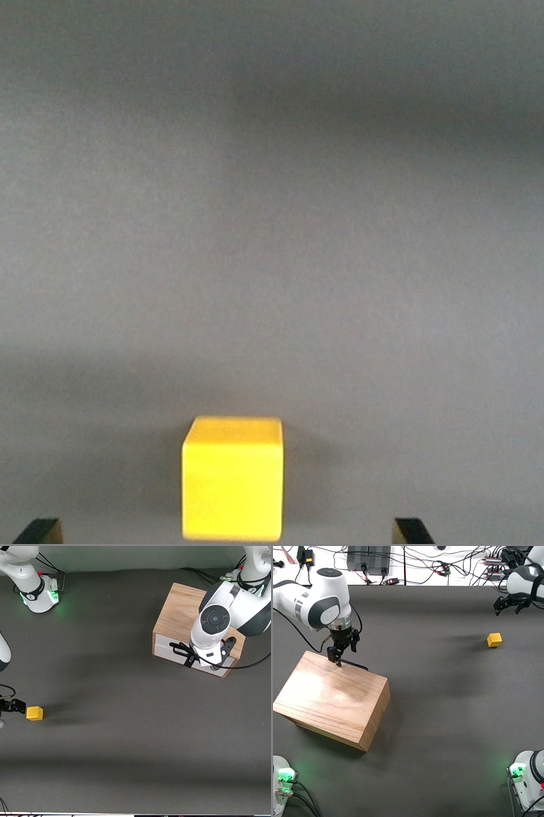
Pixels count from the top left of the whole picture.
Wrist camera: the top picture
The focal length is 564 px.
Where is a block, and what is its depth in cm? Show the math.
Pixel: (232, 479)
Edge pixels: (181, 479), (283, 479)
Size in pixels = 283 − 181 = 102 px
True size ≈ 4.9 cm
Depth = focal length × true size / size in pixels = 564 × 4.9 / 102 = 27.1 cm
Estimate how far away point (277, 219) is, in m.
0.310
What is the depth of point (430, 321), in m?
0.316
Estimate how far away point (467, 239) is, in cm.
31.1
